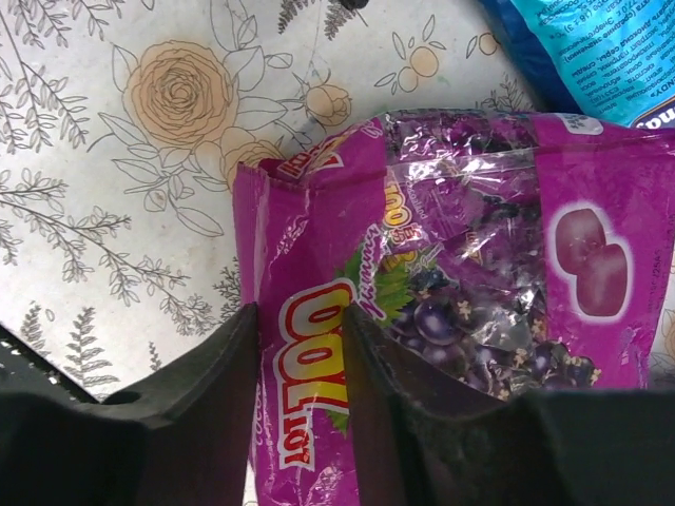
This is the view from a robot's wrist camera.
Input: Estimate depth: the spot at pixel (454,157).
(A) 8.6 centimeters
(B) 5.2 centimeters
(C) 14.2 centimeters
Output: (C)
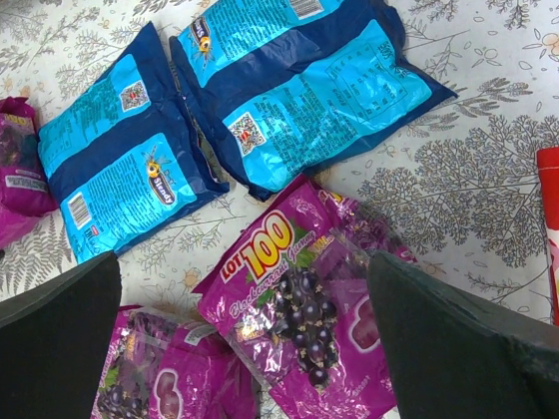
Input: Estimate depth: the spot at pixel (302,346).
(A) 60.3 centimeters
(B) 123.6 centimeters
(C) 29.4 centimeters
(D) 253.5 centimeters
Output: (C)
